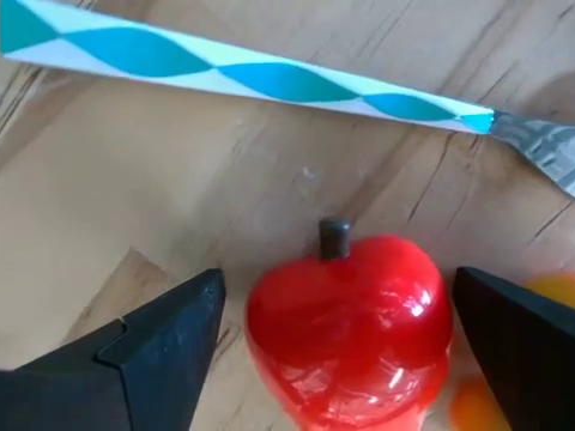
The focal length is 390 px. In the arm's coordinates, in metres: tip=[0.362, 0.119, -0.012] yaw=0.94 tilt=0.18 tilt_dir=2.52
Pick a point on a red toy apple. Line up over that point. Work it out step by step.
Red toy apple: pixel (350, 314)
Where the gripper would land: (346, 281)
Gap right in the picture ≈ -0.002 m
Gap up in the picture ≈ 0.002 m
Picture right, in the arm's axes = (cos(yaw), sin(yaw)) = (cos(0.94), sin(0.94)) = (0.590, 0.808)
Picture up, in the arm's axes = (-sin(yaw), cos(yaw)) = (-0.808, 0.590)
Move = gap right × picture right + gap up × picture up = -0.002 × (0.590, 0.808) + 0.002 × (-0.808, 0.590) = (-0.003, 0.000) m
New position = tip + move = (0.362, 0.119) + (-0.003, 0.000) = (0.359, 0.119) m
Length of the move = √((-0.003)² + 0.000²) = 0.003 m
Already lined up (within 0.02 m)? 0.003 < 0.02, so yes
